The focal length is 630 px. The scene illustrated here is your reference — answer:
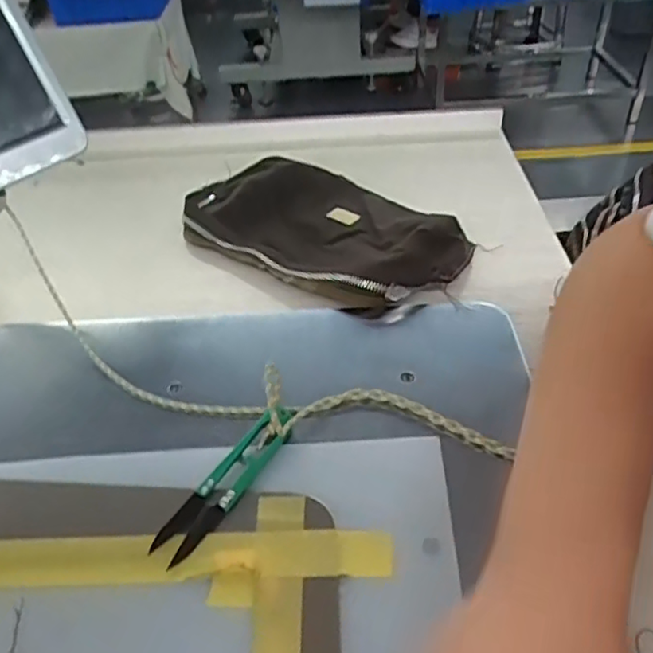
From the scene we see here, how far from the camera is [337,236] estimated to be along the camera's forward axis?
21.43 inches

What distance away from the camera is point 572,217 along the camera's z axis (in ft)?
3.143

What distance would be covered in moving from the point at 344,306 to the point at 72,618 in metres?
0.259

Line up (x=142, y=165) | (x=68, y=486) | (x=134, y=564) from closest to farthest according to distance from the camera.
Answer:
(x=134, y=564) → (x=68, y=486) → (x=142, y=165)

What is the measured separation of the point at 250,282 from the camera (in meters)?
0.510

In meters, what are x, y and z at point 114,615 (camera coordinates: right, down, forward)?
(-0.099, 0.135, 0.297)

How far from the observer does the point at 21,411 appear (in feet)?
1.314

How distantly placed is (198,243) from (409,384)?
245 mm

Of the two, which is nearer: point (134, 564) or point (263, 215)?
point (134, 564)

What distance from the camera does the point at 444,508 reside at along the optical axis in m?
0.334

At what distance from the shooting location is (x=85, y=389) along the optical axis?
41.1 cm

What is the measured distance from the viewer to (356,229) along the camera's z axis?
0.548 m

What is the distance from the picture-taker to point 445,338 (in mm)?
423

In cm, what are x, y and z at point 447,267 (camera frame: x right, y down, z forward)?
(8.9, -4.3, 47.0)

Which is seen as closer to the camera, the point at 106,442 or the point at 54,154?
the point at 106,442

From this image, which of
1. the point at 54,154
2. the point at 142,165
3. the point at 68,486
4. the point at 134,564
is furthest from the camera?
the point at 142,165

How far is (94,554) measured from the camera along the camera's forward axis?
0.322 meters

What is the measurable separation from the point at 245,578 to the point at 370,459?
0.313 feet

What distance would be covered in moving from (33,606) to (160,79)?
2.185m

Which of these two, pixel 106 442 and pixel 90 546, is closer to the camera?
pixel 90 546

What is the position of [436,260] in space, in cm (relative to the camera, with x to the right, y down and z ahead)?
(8.2, -4.9, 46.9)

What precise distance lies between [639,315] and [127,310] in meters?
0.392

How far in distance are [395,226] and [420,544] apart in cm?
28.6
